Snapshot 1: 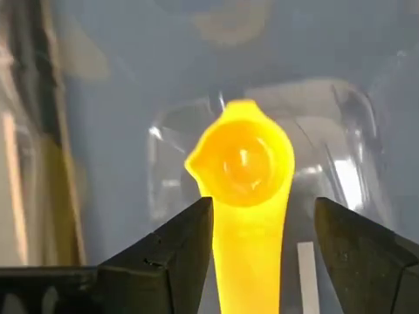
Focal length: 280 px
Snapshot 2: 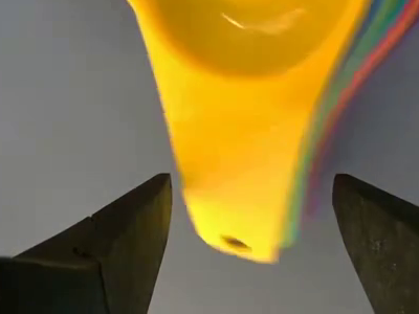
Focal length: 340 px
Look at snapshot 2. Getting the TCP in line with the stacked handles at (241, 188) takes 0.4 cm left and 0.6 cm down.
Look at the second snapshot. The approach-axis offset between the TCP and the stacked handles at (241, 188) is 1.0 cm.
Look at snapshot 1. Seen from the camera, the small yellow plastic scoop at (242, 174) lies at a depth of 17.0 cm.
